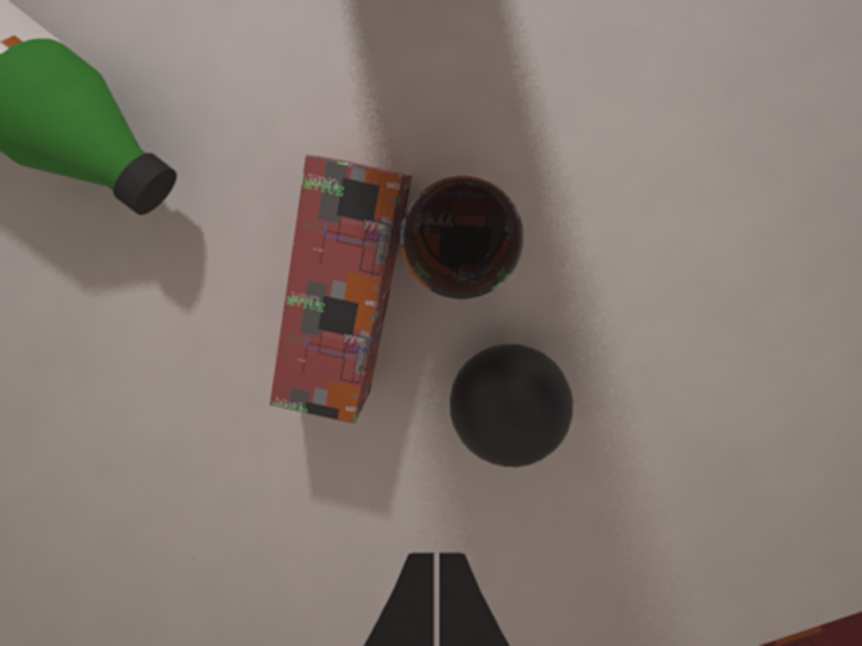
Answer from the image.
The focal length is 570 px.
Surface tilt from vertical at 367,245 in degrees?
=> 90 degrees
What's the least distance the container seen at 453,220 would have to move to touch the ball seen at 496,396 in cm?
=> 4 centimeters
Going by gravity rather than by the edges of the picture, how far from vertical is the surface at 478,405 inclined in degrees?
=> 52 degrees
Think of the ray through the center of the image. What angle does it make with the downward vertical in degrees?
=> 15 degrees
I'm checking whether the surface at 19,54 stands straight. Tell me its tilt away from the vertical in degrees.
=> 47 degrees
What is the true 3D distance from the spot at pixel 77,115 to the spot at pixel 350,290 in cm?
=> 15 centimeters
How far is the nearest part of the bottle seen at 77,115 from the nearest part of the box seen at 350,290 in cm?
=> 7 centimeters
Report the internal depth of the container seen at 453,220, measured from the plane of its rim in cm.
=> 7 centimeters
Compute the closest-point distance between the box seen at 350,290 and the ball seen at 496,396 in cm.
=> 5 centimeters
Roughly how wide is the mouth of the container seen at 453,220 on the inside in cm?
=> 5 centimeters
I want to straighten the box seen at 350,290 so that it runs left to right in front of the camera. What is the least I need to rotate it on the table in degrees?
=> 78 degrees
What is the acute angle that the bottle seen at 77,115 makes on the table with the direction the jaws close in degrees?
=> 38 degrees
